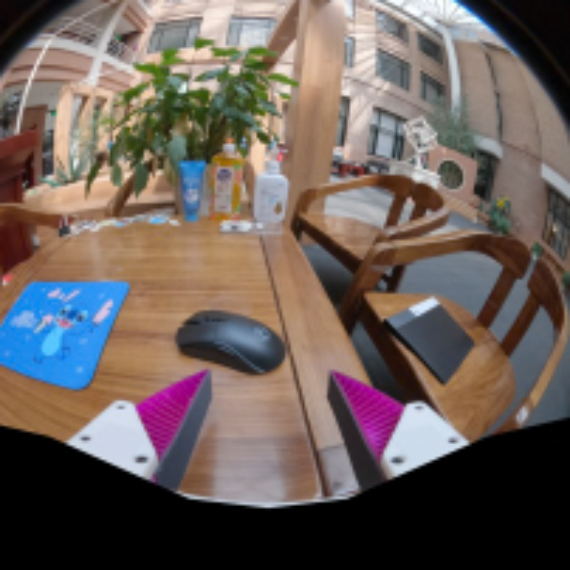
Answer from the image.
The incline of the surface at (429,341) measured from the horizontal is 5°.
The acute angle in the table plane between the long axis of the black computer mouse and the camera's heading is 85°.
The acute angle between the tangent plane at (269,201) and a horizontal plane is 88°.
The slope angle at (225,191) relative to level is 89°.
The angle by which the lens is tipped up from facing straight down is 57°.
